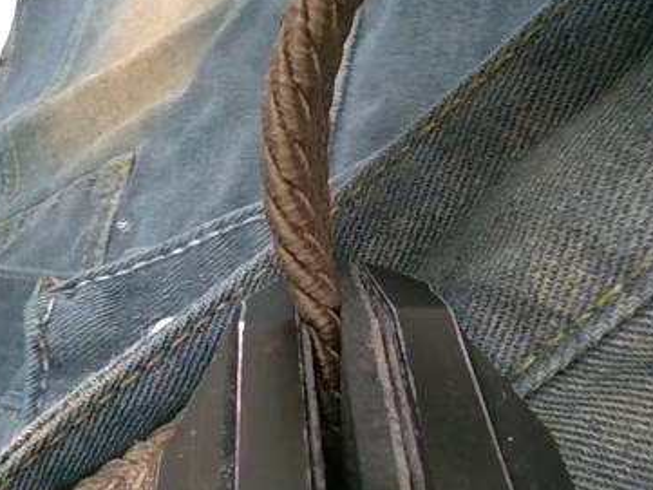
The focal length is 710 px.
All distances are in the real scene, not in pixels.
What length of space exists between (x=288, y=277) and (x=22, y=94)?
12.43 inches

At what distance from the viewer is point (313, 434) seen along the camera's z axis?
6.5cm

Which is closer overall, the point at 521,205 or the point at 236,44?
the point at 521,205

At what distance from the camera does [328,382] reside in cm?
7.8

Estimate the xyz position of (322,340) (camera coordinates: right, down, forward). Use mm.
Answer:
(-1, 11, 79)

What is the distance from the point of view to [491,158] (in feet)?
0.353

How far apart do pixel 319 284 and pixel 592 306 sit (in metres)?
0.037

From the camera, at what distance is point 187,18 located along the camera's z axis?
10.90 inches

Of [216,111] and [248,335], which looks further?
[216,111]

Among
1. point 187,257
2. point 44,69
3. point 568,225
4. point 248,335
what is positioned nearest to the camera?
point 248,335

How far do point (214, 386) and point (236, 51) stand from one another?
0.584 ft

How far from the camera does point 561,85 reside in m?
0.104

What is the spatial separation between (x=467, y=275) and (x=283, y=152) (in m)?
0.039

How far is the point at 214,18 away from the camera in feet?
0.841

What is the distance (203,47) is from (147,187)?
0.058 meters

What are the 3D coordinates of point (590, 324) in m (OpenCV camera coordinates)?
(0.033, 0.010, 0.091)

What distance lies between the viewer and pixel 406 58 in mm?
151

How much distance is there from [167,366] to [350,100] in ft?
0.260

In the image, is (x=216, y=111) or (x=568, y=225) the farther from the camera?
(x=216, y=111)

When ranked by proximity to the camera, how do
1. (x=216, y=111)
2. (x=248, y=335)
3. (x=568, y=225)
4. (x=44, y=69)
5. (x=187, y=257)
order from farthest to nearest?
1. (x=44, y=69)
2. (x=216, y=111)
3. (x=187, y=257)
4. (x=568, y=225)
5. (x=248, y=335)

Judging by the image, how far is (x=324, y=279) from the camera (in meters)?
0.081

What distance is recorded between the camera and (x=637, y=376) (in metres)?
0.087

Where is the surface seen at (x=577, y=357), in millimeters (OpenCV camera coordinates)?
(32, 14, 91)
